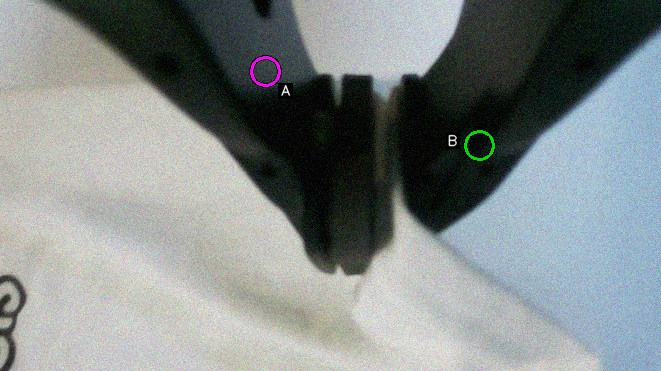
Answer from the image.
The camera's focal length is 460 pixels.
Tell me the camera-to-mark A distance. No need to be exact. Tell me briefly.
It's about 3 in away.

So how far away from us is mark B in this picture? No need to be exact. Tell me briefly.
3 in or so.

